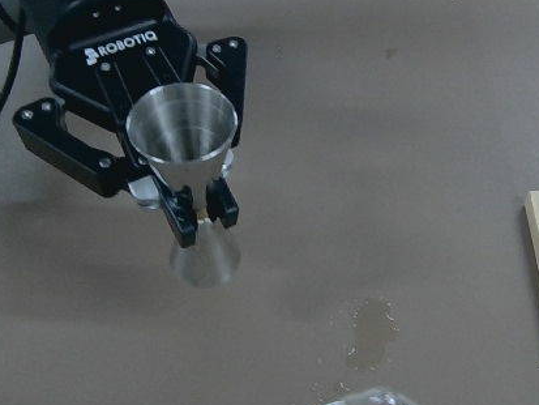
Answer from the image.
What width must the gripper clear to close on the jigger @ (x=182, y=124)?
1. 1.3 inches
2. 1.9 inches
2
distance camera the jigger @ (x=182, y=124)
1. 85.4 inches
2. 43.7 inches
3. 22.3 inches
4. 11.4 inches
4
